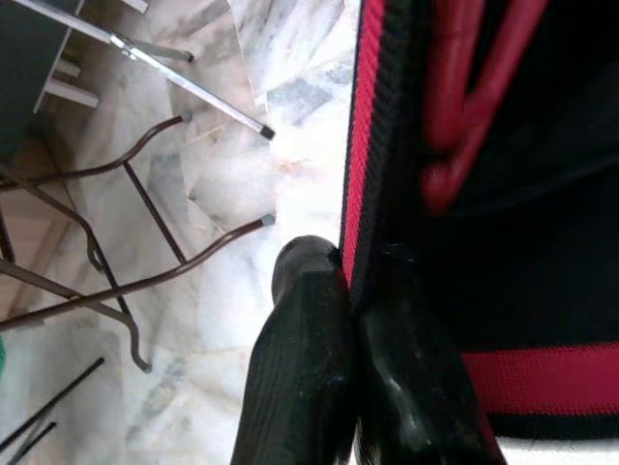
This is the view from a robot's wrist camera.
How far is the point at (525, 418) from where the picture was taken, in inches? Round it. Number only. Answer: 3
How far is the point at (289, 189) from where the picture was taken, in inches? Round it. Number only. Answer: 36
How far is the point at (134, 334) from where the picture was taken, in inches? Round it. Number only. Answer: 39
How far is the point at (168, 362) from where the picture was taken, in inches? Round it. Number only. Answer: 43
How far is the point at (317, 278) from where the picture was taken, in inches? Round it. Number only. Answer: 3
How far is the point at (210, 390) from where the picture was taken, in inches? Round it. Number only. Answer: 39
